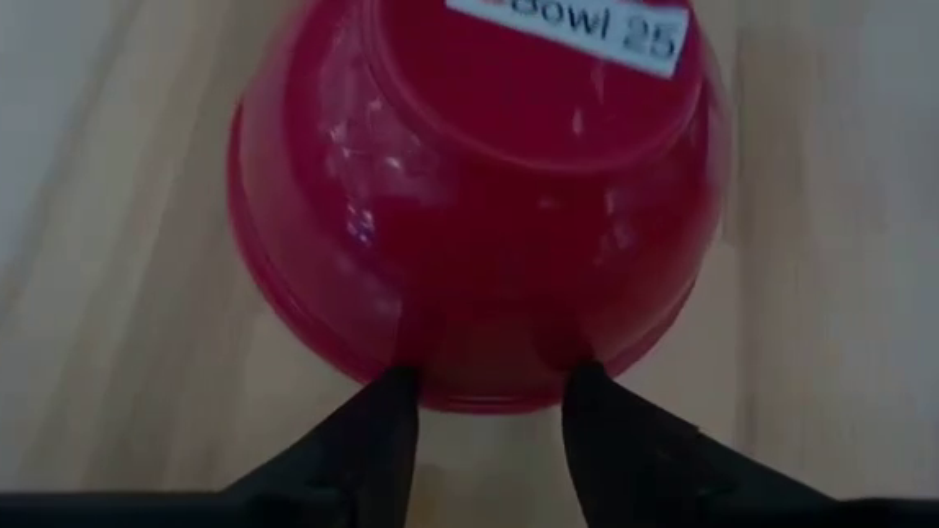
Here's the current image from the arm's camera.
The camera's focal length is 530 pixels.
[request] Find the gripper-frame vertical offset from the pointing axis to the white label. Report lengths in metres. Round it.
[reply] It's 0.07 m up.
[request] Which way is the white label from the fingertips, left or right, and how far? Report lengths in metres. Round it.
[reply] About 0.02 m to the right.
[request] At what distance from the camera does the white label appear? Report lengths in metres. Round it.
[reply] That's 0.08 m.
